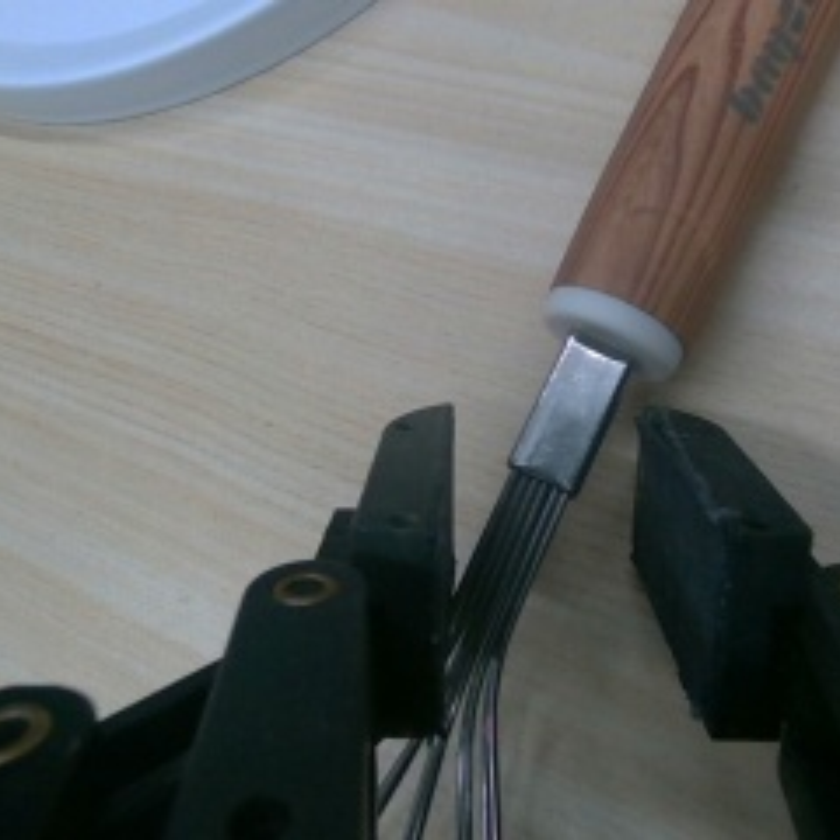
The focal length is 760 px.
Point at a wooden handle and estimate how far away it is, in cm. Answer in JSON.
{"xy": [747, 50], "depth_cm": 10.4}
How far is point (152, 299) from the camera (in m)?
0.153
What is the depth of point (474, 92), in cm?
14.2
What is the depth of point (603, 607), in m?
0.112
